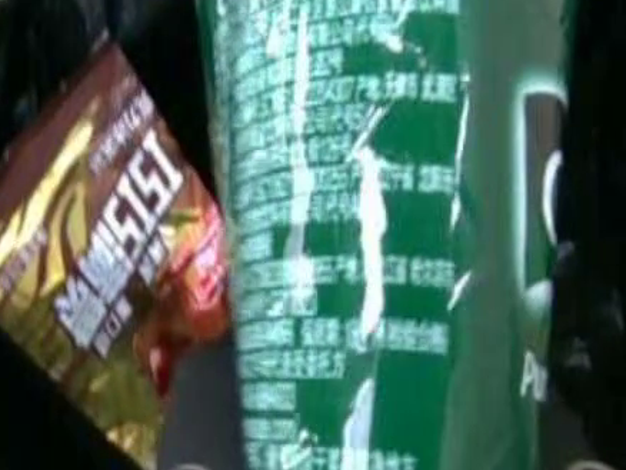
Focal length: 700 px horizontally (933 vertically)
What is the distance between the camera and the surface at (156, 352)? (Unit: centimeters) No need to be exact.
25 centimeters
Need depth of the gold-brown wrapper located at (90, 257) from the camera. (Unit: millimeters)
234 millimeters
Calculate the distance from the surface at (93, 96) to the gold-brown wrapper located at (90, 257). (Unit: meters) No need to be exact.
0.04 meters
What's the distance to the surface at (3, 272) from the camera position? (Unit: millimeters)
222 millimeters
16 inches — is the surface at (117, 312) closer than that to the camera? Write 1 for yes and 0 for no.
1
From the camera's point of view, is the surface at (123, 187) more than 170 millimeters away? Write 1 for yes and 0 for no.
1
